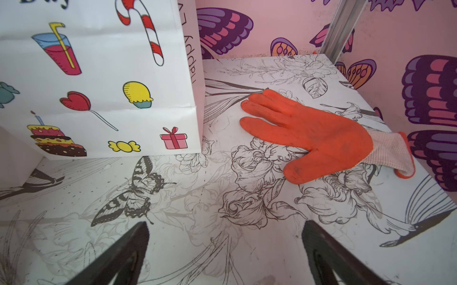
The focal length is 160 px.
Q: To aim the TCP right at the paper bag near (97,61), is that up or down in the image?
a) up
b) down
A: a
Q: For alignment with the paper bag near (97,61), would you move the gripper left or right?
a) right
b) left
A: b
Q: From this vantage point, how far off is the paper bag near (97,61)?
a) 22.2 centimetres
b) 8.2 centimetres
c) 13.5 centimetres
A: c
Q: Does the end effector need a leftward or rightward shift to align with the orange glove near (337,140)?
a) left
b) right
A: b
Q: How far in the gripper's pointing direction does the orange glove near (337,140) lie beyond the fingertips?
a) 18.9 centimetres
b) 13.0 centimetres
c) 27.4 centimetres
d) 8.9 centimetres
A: b
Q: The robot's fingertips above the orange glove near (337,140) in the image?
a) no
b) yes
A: a
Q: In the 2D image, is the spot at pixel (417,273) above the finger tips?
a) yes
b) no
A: b
